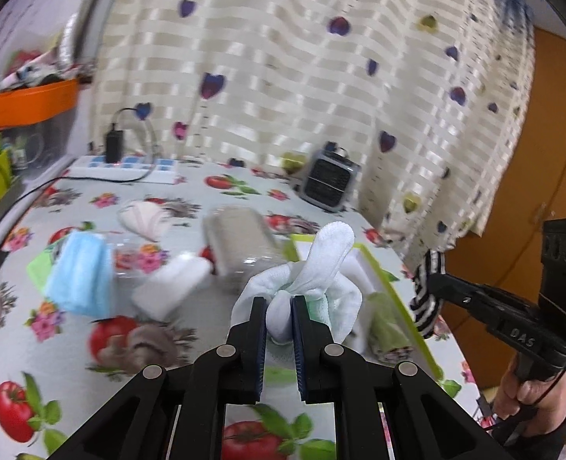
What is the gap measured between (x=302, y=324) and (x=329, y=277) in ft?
0.103

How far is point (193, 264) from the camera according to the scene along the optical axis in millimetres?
279

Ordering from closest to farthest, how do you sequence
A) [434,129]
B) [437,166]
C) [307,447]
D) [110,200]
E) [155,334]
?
1. [307,447]
2. [155,334]
3. [110,200]
4. [434,129]
5. [437,166]

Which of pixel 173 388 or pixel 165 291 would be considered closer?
pixel 173 388

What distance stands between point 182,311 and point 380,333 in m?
0.242

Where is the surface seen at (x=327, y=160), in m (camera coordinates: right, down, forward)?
(0.102, -0.159, 0.526)

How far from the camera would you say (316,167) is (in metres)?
0.540

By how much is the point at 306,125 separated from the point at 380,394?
62.7 cm

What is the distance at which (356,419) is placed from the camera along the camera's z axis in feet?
0.148

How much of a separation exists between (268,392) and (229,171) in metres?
0.519

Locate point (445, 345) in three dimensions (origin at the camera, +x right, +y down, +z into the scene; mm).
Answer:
(287, 197, 315)

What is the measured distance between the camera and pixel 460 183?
737mm

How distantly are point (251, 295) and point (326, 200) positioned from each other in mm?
472

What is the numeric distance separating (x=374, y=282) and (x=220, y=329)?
0.270 m

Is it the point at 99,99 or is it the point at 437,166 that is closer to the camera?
the point at 99,99

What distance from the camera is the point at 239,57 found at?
1.384 ft

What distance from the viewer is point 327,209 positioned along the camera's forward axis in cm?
58.9

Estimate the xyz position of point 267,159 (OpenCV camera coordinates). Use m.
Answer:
(-0.043, -0.191, 0.634)

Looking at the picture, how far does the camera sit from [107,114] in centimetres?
43.0

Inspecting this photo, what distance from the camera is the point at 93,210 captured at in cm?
31.2

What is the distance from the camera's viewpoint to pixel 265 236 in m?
0.298

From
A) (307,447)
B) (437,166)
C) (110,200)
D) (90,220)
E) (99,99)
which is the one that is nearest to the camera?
(307,447)

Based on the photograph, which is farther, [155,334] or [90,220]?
[90,220]
